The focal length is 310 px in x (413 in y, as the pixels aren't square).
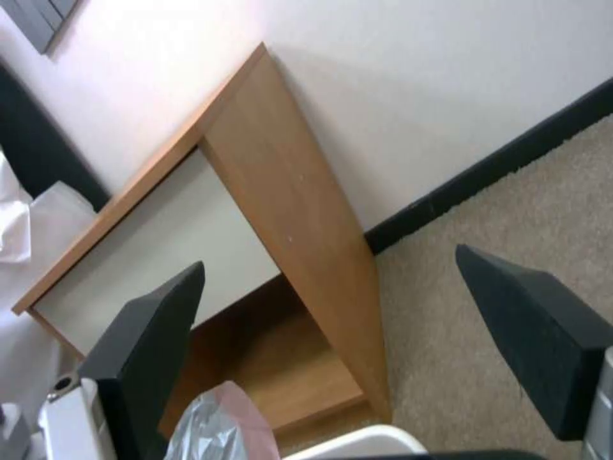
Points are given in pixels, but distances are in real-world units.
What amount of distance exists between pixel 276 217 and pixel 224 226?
0.220 feet

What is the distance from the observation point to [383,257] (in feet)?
2.45

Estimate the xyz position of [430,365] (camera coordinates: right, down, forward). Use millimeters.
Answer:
(210, 171, 526)

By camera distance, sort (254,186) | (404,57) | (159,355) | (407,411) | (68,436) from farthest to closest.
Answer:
1. (404,57)
2. (407,411)
3. (254,186)
4. (159,355)
5. (68,436)

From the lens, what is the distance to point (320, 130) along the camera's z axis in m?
0.65

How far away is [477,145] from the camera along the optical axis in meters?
0.64

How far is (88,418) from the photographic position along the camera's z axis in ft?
0.21

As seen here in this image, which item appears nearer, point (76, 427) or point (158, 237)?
point (76, 427)

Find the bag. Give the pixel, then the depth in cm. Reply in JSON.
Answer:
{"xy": [217, 422], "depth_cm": 27.6}

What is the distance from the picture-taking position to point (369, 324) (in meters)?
0.57

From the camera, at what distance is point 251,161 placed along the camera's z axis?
38.5cm

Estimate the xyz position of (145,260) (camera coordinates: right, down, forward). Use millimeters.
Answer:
(-207, 28, 396)

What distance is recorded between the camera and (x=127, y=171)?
0.73 meters

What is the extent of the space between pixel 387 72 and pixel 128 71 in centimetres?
51.9

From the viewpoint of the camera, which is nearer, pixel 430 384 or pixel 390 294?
pixel 430 384

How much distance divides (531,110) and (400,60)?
27.0cm

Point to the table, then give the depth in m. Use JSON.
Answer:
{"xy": [288, 185], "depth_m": 0.461}

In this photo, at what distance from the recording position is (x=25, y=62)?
0.64 m

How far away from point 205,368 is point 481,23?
75.6 cm
